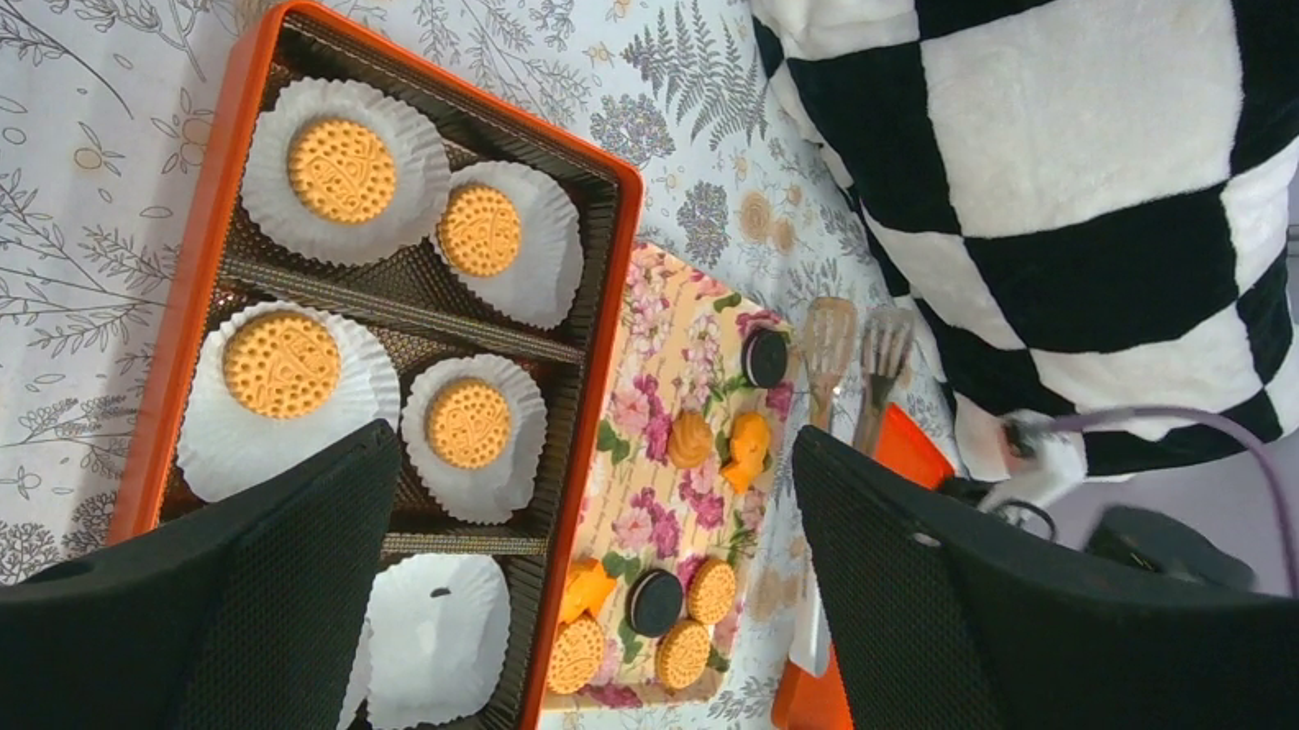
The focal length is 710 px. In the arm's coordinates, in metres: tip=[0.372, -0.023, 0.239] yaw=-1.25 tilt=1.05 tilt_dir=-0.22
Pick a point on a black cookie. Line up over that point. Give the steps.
Black cookie: at (653, 597)
Where the gripper would land: (271, 372)
Offset right in the image ≈ 0.244 m
Offset up in the image ≈ -0.165 m
Image right, in the arm's axes = (cos(yaw), sin(yaw)) = (cos(-1.25), sin(-1.25)) = (0.315, -0.949)
Image up, in the arm's axes = (-sin(yaw), cos(yaw)) = (0.949, 0.315)
Move = offset right * image right + offset up * image up = 0.244 * (0.315, -0.949) + (-0.165) * (0.949, 0.315) = (-0.080, -0.284) m
New position = tip + move = (0.372, -0.023) + (-0.080, -0.284) = (0.292, -0.307) m
Distance to move = sqrt((-0.080)^2 + (-0.284)^2) = 0.295 m
Lined up to begin with (within 0.02 m)? 0.295 >= 0.02, so no
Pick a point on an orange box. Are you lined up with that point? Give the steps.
Orange box: at (417, 332)
Where the gripper would land: (271, 372)
Offset right in the image ≈ 0.067 m
Offset up in the image ≈ 0.017 m
Image right, in the arm's axes = (cos(yaw), sin(yaw)) = (cos(-1.25), sin(-1.25)) = (0.315, -0.949)
Image up, in the arm's axes = (-sin(yaw), cos(yaw)) = (0.949, 0.315)
Move = offset right * image right + offset up * image up = 0.067 * (0.315, -0.949) + 0.017 * (0.949, 0.315) = (0.037, -0.058) m
New position = tip + move = (0.372, -0.023) + (0.037, -0.058) = (0.409, -0.081) m
Distance to move = sqrt(0.037^2 + (-0.058)^2) = 0.069 m
Lined up (within 0.02 m)? 0.069 >= 0.02, so no
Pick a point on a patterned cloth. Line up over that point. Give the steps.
Patterned cloth: at (69, 33)
Where the gripper would land: (271, 372)
Offset right in the image ≈ -0.068 m
Offset up in the image ≈ 0.132 m
Image right, in the arm's axes = (cos(yaw), sin(yaw)) = (cos(-1.25), sin(-1.25)) = (0.315, -0.949)
Image up, in the arm's axes = (-sin(yaw), cos(yaw)) = (0.949, 0.315)
Move = offset right * image right + offset up * image up = -0.068 * (0.315, -0.949) + 0.132 * (0.949, 0.315) = (0.104, 0.106) m
New position = tip + move = (0.372, -0.023) + (0.104, 0.106) = (0.476, 0.083) m
Distance to move = sqrt(0.104^2 + 0.106^2) = 0.148 m
Lined up to begin with (within 0.02 m)? 0.148 >= 0.02, so no
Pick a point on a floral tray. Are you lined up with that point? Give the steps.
Floral tray: at (663, 515)
Where the gripper would land: (271, 372)
Offset right in the image ≈ 0.263 m
Offset up in the image ≈ -0.114 m
Image right, in the arm's axes = (cos(yaw), sin(yaw)) = (cos(-1.25), sin(-1.25)) = (0.315, -0.949)
Image up, in the arm's axes = (-sin(yaw), cos(yaw)) = (0.949, 0.315)
Move = offset right * image right + offset up * image up = 0.263 * (0.315, -0.949) + (-0.114) * (0.949, 0.315) = (-0.025, -0.285) m
New position = tip + move = (0.372, -0.023) + (-0.025, -0.285) = (0.347, -0.308) m
Distance to move = sqrt((-0.025)^2 + (-0.285)^2) = 0.286 m
Lined up (within 0.02 m)? 0.286 >= 0.02, so no
